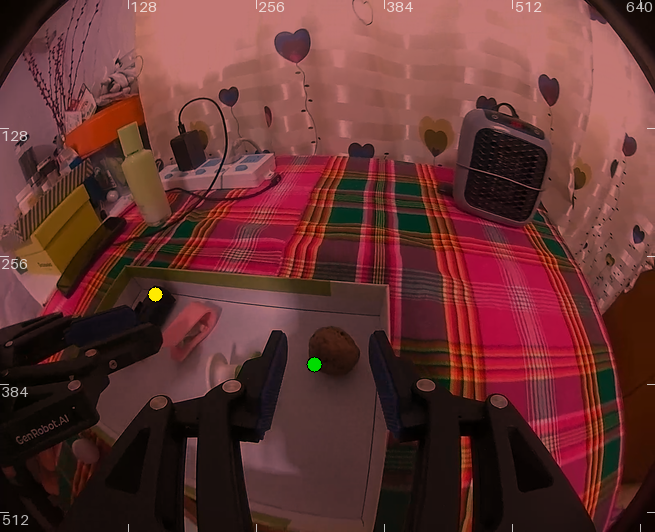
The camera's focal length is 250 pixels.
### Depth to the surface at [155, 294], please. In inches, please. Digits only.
7.2

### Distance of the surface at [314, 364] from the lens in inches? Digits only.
5.9

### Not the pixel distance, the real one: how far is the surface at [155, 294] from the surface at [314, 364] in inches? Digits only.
5.9

